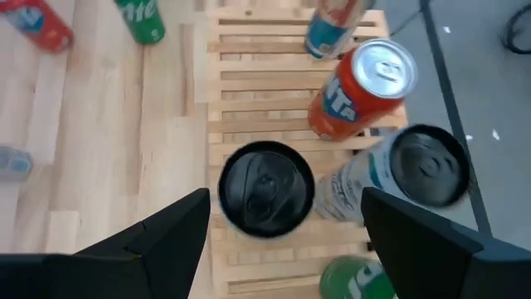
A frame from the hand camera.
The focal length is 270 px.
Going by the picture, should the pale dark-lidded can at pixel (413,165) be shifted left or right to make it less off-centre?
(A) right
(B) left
B
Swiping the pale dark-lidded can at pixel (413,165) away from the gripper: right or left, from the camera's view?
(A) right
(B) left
A
